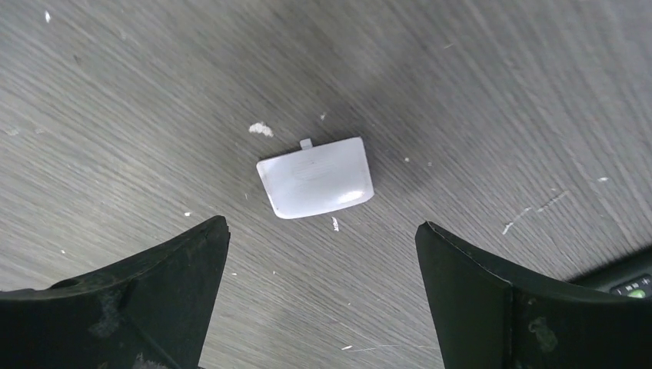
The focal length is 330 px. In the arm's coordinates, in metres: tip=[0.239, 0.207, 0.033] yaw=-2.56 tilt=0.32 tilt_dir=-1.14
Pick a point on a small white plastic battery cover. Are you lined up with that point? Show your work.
Small white plastic battery cover: at (315, 178)
Spot straight below the gripper: (320, 204)
Offset right in the image ≈ -0.002 m
Offset up in the image ≈ 0.015 m
Image right, in the arm's axes = (cos(yaw), sin(yaw)) = (cos(-2.56), sin(-2.56)) = (-0.836, -0.549)
Image up, in the arm's axes = (-sin(yaw), cos(yaw)) = (0.549, -0.836)
Move = offset right * image right + offset up * image up = -0.002 * (-0.836, -0.549) + 0.015 * (0.549, -0.836) = (0.010, -0.011) m
Goal = tip + move = (0.239, 0.207) + (0.010, -0.011) = (0.249, 0.196) m
Distance to move = sqrt(0.010^2 + (-0.011)^2) = 0.015 m
Lined up (within 0.02 m)? 0.015 < 0.02, so yes
